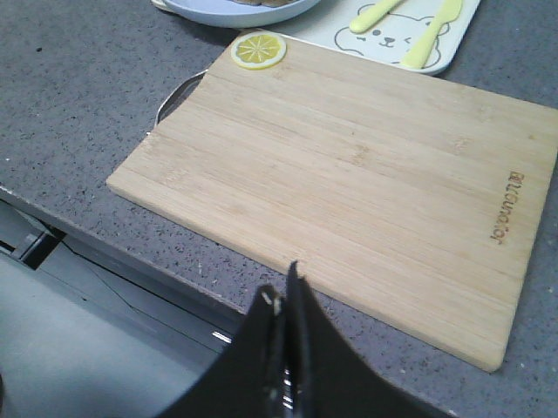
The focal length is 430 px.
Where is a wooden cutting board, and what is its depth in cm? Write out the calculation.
Location: (398, 180)
Endpoints: (199, 87), (531, 245)
Apparent span = √((531 − 199)² + (245 − 87)²) = 368 px
Real span ≈ 32.0 cm
Distance = focal length × real span / apparent span = 430 × 32.0 / 368 = 37.4 cm
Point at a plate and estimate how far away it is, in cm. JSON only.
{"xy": [248, 16], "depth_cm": 44.9}
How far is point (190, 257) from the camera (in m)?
0.342
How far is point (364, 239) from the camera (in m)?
0.322
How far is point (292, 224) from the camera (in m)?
0.335
